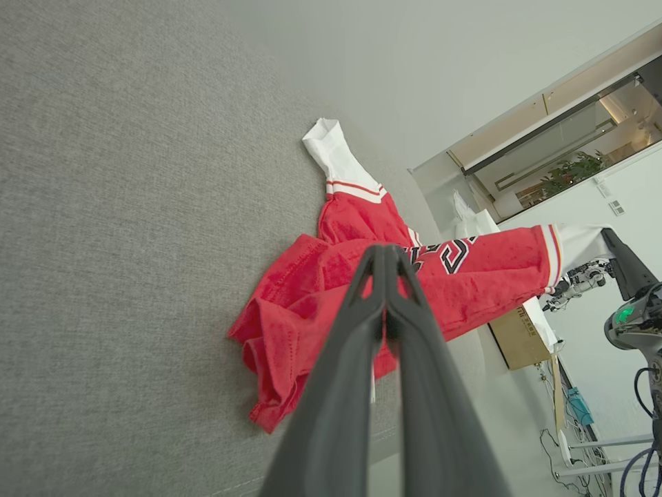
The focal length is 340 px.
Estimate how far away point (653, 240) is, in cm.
319.7
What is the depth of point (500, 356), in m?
2.10
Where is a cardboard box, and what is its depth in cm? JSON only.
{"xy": [516, 333], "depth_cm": 206.8}
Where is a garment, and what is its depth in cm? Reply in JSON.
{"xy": [482, 273], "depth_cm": 29.6}
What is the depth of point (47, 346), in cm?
13.4
